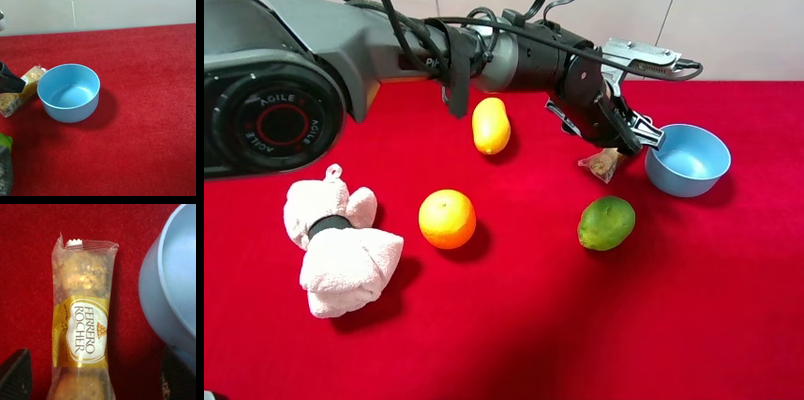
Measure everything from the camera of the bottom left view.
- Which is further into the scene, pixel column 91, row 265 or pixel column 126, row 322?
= pixel column 126, row 322
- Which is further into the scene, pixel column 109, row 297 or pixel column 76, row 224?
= pixel column 76, row 224
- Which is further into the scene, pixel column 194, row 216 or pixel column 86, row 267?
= pixel column 194, row 216
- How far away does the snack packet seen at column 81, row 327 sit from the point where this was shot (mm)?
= 145
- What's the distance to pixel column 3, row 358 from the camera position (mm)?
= 165
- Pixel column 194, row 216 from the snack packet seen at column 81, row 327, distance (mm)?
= 119
